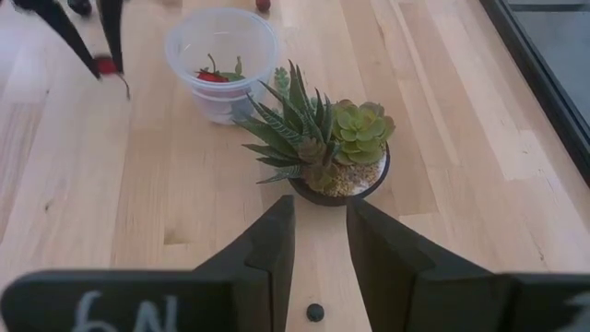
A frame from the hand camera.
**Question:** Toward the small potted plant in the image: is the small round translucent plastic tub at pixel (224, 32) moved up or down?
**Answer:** down

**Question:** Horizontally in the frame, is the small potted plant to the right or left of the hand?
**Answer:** right

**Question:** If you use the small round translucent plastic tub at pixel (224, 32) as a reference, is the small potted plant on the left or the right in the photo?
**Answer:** right

